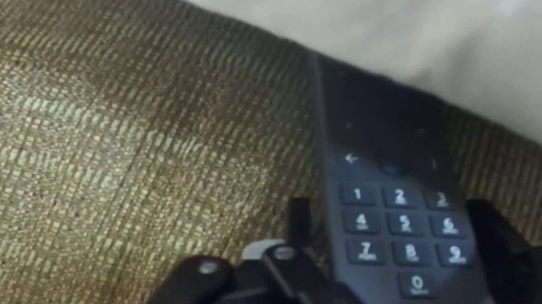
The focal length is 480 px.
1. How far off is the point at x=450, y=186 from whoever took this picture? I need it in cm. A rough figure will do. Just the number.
15
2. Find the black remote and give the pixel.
x=407, y=225
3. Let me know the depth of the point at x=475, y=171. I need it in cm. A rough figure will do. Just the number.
18
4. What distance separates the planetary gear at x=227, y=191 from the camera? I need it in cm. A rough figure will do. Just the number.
not found
